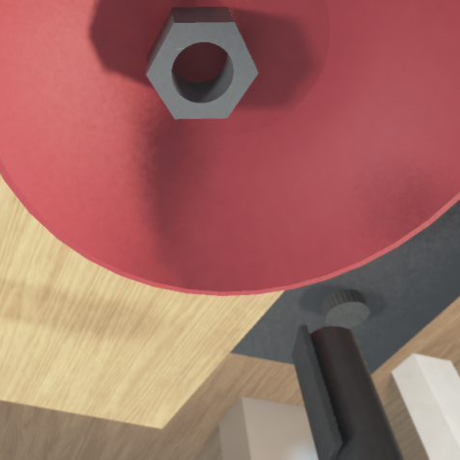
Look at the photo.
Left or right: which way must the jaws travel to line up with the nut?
right
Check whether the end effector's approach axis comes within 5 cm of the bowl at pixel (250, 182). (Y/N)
N
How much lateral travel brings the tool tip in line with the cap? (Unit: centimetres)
12.9 right
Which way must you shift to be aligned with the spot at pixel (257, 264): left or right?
right
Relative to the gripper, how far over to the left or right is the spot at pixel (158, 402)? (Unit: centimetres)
0.2 right
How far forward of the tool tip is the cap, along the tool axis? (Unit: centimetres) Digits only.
13.7
